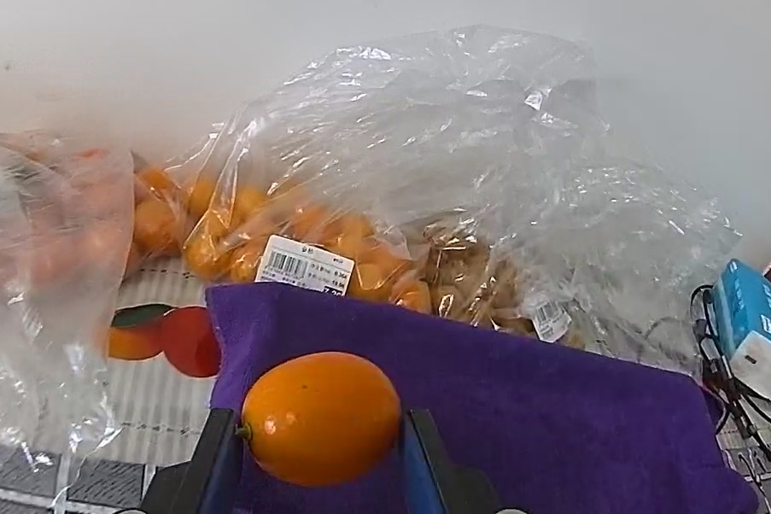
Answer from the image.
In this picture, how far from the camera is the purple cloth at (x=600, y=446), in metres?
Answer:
About 0.305 m from the camera.
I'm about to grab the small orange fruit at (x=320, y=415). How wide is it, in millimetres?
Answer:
Best guess: 34 mm.
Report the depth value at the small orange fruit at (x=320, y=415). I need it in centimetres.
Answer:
10.8 cm from the camera.
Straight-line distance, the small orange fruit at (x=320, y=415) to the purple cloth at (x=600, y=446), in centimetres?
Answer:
It's about 28.3 cm.
